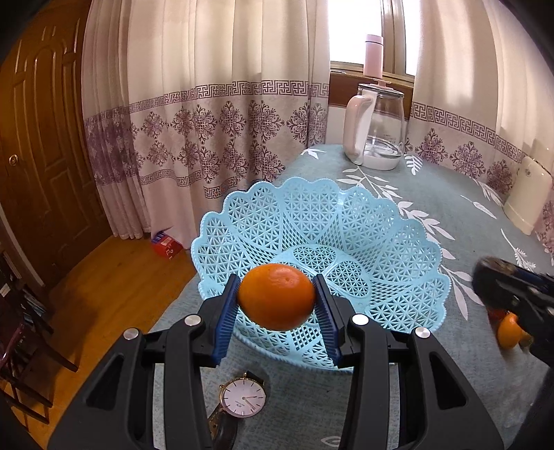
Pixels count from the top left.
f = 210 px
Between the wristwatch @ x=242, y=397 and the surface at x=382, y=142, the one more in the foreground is the wristwatch @ x=242, y=397.
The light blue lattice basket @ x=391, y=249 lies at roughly 208 millimetres from the camera.
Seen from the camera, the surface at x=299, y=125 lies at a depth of 614 millimetres.
